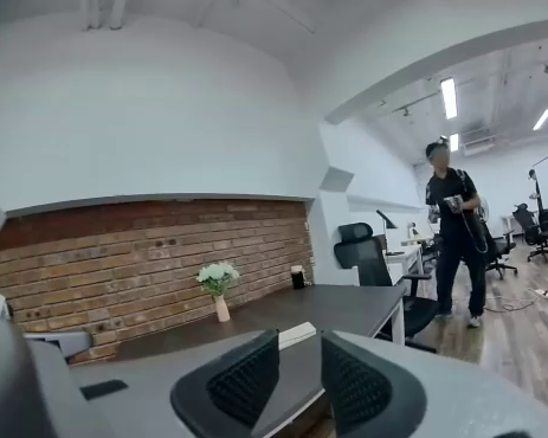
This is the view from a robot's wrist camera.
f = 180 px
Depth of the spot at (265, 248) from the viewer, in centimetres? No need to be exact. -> 124 cm.
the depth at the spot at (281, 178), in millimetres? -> About 1292 mm from the camera.
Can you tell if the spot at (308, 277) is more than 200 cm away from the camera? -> No.
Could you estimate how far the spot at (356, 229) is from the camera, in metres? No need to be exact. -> Its depth is about 1.44 m.
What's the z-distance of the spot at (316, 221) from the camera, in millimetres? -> The depth is 1472 mm.
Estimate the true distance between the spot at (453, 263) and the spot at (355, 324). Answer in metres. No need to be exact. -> Estimated: 1.43 m.
